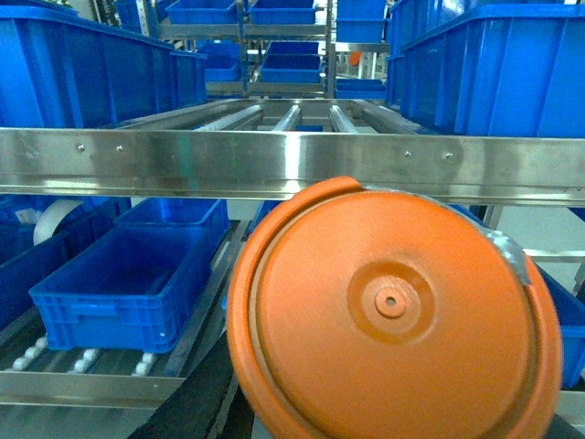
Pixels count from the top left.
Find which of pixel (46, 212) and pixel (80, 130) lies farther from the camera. Pixel (46, 212).
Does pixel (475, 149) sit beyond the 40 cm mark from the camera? Yes.
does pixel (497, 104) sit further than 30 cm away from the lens Yes.
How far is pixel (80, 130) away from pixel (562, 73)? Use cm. 64.7 cm.
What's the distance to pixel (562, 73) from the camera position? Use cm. 46.6 cm.
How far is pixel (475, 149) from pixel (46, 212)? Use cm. 124.0 cm.
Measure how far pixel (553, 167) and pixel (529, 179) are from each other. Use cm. 3.2 cm.
